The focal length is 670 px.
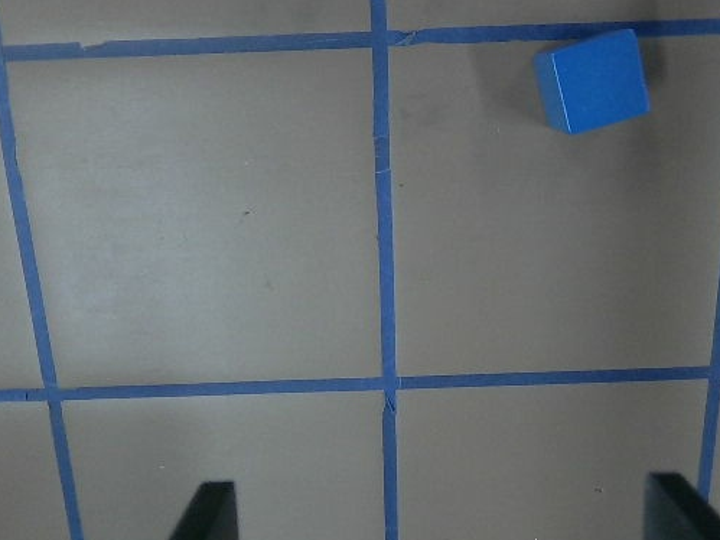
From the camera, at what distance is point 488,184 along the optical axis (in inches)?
17.54

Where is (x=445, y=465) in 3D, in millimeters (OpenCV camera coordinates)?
(64, 147, 508)

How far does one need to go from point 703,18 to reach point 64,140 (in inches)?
16.50

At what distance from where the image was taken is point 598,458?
503 millimetres

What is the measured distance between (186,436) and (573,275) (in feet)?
1.001

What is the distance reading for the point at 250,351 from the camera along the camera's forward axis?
48.6cm

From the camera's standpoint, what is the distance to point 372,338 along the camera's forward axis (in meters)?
0.481

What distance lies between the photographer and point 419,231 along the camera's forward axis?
0.457m

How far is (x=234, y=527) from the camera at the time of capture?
0.485 ft

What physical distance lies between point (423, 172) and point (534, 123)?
0.079 meters

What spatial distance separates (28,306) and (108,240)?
7.8 centimetres

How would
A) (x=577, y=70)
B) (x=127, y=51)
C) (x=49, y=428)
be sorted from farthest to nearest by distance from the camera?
1. (x=49, y=428)
2. (x=127, y=51)
3. (x=577, y=70)

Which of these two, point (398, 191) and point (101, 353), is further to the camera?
point (101, 353)

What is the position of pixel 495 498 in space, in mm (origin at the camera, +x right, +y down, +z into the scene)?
(104, 175, 515)

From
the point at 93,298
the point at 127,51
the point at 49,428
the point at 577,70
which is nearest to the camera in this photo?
the point at 577,70

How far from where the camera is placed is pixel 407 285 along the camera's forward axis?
0.468m

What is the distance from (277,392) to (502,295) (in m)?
0.177

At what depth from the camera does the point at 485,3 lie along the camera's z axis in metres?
0.413

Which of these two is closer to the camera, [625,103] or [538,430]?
[625,103]

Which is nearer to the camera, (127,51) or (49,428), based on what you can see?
(127,51)

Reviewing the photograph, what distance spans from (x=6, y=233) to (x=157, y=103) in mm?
141

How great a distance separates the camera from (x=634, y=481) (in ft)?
1.666

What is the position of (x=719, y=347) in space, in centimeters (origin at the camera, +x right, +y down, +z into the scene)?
(25.8, 5.6, 47.4)
